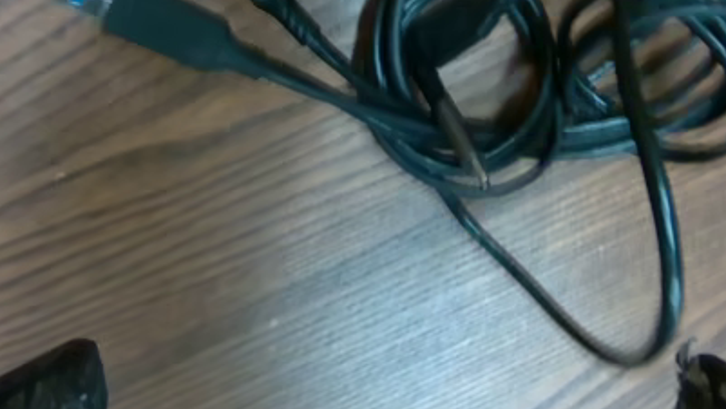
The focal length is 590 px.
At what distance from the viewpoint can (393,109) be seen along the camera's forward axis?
17.1cm

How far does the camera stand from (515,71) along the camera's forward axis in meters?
0.200

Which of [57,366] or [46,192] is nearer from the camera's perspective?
[57,366]

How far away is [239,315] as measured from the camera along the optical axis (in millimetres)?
218

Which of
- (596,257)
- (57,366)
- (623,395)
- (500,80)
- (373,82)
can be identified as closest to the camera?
(57,366)

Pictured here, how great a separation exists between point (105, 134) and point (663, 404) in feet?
0.822

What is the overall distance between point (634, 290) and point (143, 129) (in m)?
0.195

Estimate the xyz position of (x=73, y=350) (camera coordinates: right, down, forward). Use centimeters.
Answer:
(-4.3, 2.2, 9.2)

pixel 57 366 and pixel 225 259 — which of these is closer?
pixel 57 366

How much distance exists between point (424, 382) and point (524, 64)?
0.129 meters

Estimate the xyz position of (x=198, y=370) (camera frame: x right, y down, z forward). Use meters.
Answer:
(-0.060, 0.060, 0.223)

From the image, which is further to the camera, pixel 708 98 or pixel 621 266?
pixel 621 266

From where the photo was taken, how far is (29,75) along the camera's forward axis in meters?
0.183

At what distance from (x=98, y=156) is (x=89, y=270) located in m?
0.040

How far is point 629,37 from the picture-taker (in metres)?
0.155

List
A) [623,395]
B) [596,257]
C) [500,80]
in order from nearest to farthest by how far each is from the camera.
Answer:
[500,80], [596,257], [623,395]

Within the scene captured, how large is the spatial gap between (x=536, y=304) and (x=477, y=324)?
0.025m

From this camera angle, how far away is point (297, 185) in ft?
0.670

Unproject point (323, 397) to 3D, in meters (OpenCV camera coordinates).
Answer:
(-0.015, 0.074, 0.233)

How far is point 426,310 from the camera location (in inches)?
8.92

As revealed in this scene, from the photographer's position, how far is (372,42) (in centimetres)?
17.4

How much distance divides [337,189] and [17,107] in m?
0.103

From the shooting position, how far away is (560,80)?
0.187 meters
